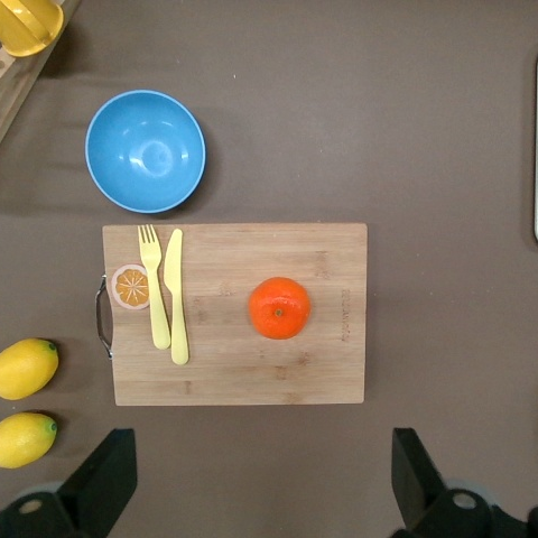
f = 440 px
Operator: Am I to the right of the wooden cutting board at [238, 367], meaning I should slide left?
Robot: yep
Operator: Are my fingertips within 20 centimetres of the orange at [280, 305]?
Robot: nope
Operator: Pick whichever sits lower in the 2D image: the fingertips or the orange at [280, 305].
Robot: In the 2D image, the fingertips appear lower than the orange at [280, 305].
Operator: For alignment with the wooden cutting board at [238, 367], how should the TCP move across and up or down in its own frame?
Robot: To line the gripper up with the wooden cutting board at [238, 367] in its own frame, it should move 6 centimetres to the left and 9 centimetres down.
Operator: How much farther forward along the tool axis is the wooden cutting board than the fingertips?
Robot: In the pointing direction, the distance still to close between the jaws and the wooden cutting board is 40 centimetres.
